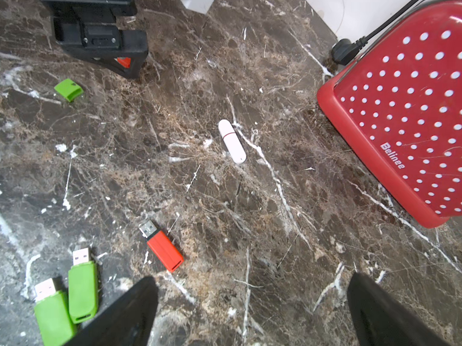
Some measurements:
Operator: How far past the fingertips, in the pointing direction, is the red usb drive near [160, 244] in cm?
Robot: Approximately 8.8 cm.
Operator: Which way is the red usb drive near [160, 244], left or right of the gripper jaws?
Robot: Left.
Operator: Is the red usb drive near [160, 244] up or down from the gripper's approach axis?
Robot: Down.
